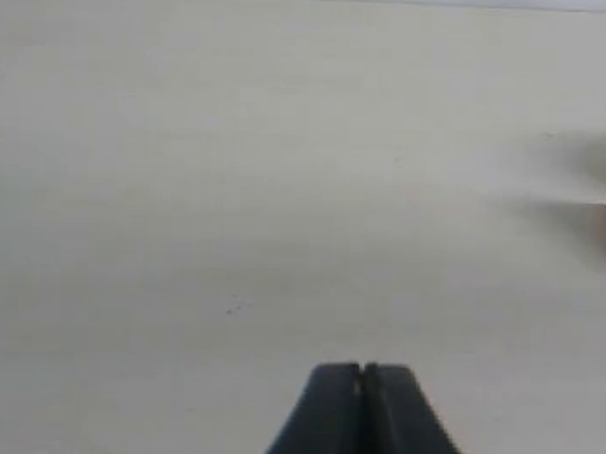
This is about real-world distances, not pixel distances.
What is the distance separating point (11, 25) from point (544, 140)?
1.241ft

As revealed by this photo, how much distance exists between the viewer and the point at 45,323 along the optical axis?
363mm

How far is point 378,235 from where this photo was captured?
414 mm

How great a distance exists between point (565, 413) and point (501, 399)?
0.97 inches

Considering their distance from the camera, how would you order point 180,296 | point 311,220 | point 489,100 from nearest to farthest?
1. point 180,296
2. point 311,220
3. point 489,100

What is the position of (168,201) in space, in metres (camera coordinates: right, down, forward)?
(-0.068, -0.013, 0.435)

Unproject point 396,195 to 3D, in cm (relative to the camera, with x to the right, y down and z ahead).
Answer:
(4.9, -1.6, 44.3)

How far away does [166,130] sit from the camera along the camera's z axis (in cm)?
49.5

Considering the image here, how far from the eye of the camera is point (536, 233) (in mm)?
419

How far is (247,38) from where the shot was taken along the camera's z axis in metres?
0.613

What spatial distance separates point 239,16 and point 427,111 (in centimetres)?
19.4

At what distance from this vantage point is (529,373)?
0.341 m

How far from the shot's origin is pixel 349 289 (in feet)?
1.250

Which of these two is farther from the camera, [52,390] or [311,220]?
[311,220]

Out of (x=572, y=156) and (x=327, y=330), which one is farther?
(x=572, y=156)

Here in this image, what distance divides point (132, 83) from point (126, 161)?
0.320ft

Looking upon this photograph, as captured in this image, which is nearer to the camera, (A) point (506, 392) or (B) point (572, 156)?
(A) point (506, 392)

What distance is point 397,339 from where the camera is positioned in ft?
1.170

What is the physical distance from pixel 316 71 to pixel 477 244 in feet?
0.687

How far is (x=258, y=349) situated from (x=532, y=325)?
118 millimetres

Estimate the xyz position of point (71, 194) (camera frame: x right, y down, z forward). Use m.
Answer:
(-0.116, -0.017, 0.438)

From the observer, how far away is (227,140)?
487 mm

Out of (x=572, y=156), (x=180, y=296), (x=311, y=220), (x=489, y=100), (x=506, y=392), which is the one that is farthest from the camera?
(x=489, y=100)
